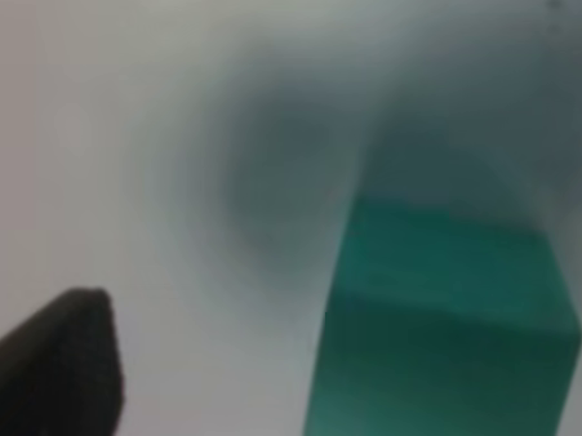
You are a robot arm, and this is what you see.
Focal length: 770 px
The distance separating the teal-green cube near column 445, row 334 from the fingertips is 9 millimeters.
